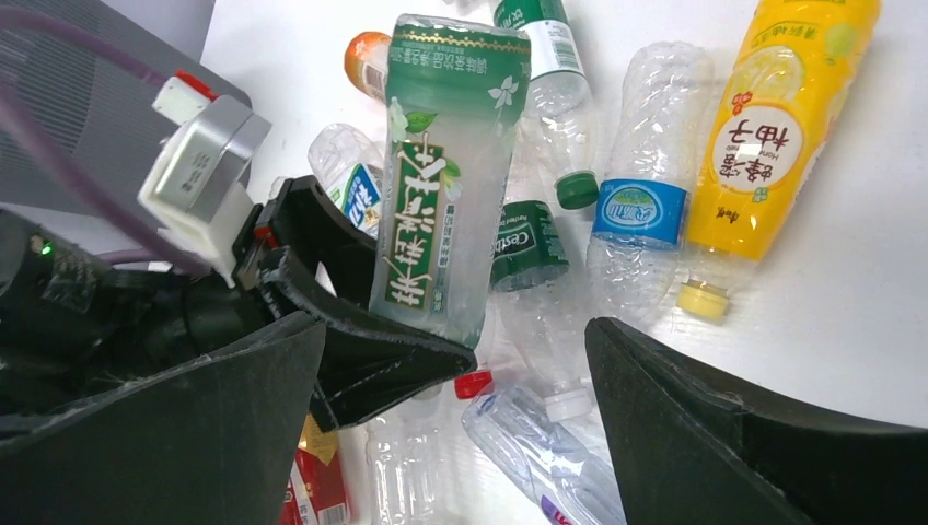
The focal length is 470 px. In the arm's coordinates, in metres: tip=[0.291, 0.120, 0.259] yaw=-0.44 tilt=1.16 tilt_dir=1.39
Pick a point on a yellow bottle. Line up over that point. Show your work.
Yellow bottle: at (807, 41)
Spot straight below the gripper: (623, 345)
Gap right in the picture ≈ 0.133 m
Gap up in the picture ≈ 0.174 m
Picture right, in the arm's axes = (cos(yaw), sin(yaw)) = (cos(-0.44), sin(-0.44)) = (0.905, -0.426)
Picture up, in the arm's axes = (-sin(yaw), cos(yaw)) = (0.426, 0.905)
Move = gap right · picture right + gap up · picture up = 0.133 · (0.905, -0.426) + 0.174 · (0.426, 0.905) = (0.194, 0.101) m
Goal = tip + move = (0.291, 0.120) + (0.194, 0.101) = (0.485, 0.221) m
Length of the move = √(0.194² + 0.101²) = 0.219 m
Already lined up (within 0.02 m)? 0.219 ≥ 0.02, so no
